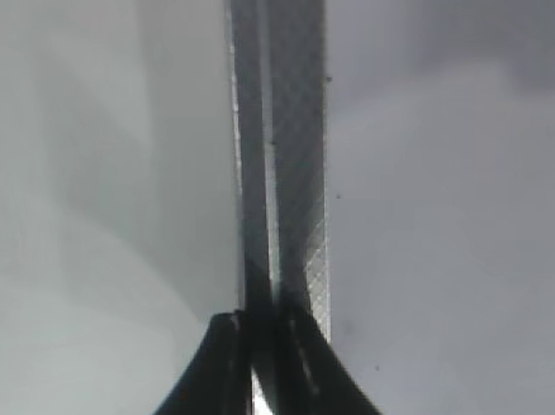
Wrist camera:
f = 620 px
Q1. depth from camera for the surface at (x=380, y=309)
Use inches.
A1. 5.6

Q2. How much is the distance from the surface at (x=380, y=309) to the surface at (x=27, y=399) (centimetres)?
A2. 8.7

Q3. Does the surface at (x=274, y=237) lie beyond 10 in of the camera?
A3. No

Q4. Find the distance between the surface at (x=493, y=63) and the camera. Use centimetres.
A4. 13.2

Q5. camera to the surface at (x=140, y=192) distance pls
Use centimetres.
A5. 13.7

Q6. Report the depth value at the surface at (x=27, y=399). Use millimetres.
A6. 150

